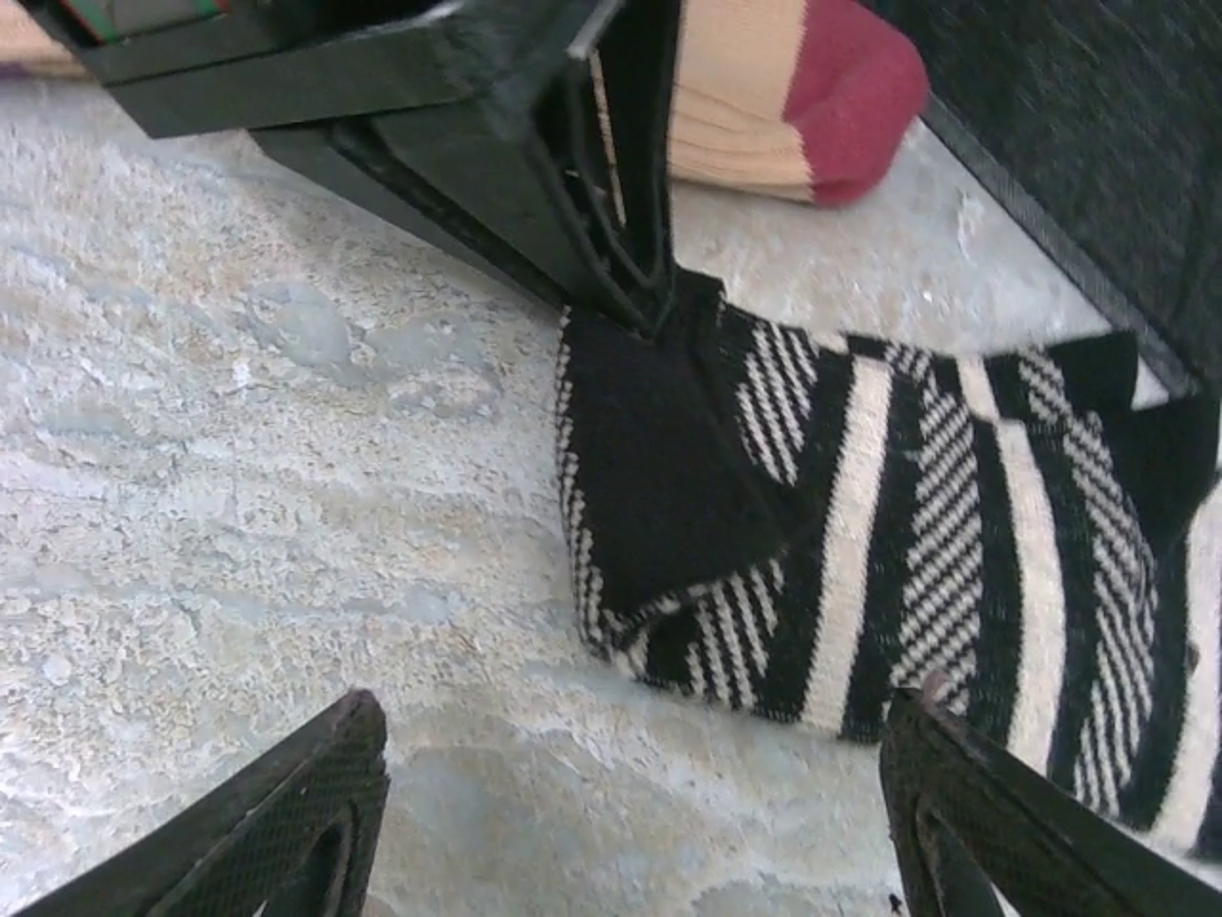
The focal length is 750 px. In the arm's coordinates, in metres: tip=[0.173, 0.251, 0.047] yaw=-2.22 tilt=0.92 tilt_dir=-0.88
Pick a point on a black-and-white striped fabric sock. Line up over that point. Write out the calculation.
Black-and-white striped fabric sock: pixel (1016, 554)
Spot straight below the gripper: (568, 752)
Error right in the picture ≈ 0.094 m
Error up in the picture ≈ 0.040 m
Picture right, in the arm's axes = (cos(yaw), sin(yaw)) = (cos(-2.22), sin(-2.22)) = (-0.605, -0.797)
Picture up, in the arm's axes = (-sin(yaw), cos(yaw)) = (0.797, -0.605)
Move = error right × picture right + error up × picture up = 0.094 × (-0.605, -0.797) + 0.040 × (0.797, -0.605) = (-0.025, -0.099) m
Goal = tip + move = (0.173, 0.251) + (-0.025, -0.099) = (0.148, 0.152) m
Length of the move = √((-0.025)² + (-0.099)²) = 0.102 m
Lined up before the move (within 0.02 m)? 0.102 ≥ 0.02, so no
